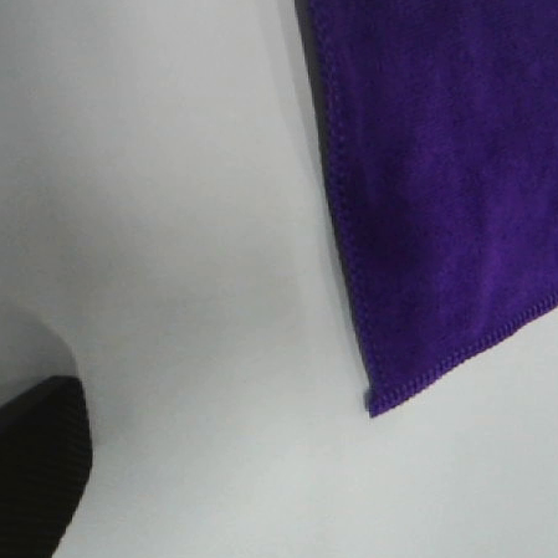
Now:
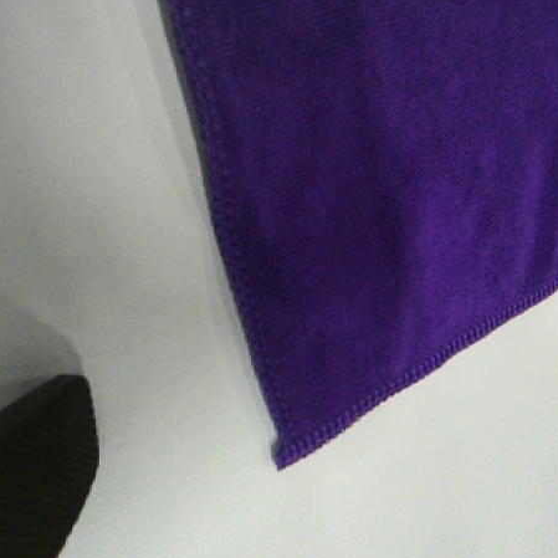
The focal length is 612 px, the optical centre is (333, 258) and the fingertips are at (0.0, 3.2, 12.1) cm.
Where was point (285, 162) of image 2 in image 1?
[388, 133]
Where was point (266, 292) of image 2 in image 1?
[369, 251]
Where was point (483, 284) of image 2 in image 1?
[553, 259]
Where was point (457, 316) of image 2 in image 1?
[529, 288]
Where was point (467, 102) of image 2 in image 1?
[545, 85]
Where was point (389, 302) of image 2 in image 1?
[471, 269]
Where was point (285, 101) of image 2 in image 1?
[391, 77]
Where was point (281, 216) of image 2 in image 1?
[383, 183]
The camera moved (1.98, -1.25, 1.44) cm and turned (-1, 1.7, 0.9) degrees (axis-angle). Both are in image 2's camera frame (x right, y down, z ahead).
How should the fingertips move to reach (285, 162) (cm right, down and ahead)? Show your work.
Match in image 1: (388, 133)
Lens distortion: small
Without the rotation = (388, 133) rotated by (1, -1.7, -0.9) degrees = (368, 121)
Disparity in x = 368 - 285 = 83 px
Pixels from centre = 368 - 333 = 35 px
Depth = (focal length × move right - pixels from centre × move ahead) / disparity = (612 × 1.98 - 35 × 1.44) / 83 = (1211.76 - 50.4) / 83 = 1161.36 / 83 = 14.0 cm
Right of the camera = (x - centre x) × depth / focal length = (285 - 333) × 14.0 / 612 = -1.1 cm
Down from the camera = (y - centre y) × depth / focal length = (162 - 258) × 14.0 / 612 = -2.2 cm
From the fingertips = (right, down, depth) - fingertips = (-1.1, -2.2, 14.0) - (0.0, 3.2, 12.1) = (-1.1, -5.4, 1.9) cm
Between the fingers? no
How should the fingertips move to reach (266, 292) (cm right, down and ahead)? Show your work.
Match in image 1: (369, 251)
Lens distortion: small
Without the rotation = (369, 251) rotated by (1, -1.7, -0.9) degrees = (351, 240)
Disparity in x = 351 - 266 = 85 px
Pixels from centre = 351 - 333 = 18 px
Depth = (focal length × move right - pixels from centre × move ahead) / disparity = (612 × 1.98 - 18 × 1.44) / 85 = (1211.76 - 25.92) / 85 = 1185.84 / 85 = 14.0 cm
Right of the camera = (x - centre x) × depth / focal length = (266 - 333) × 14.0 / 612 = -1.5 cm
Down from the camera = (y - centre y) × depth / focal length = (292 - 258) × 14.0 / 612 = 0.8 cm
From the fingertips = (right, down, depth) - fingertips = (-1.5, 0.8, 14.0) - (0.0, 3.2, 12.1) = (-1.5, -2.4, 1.9) cm
Between the fingers? no
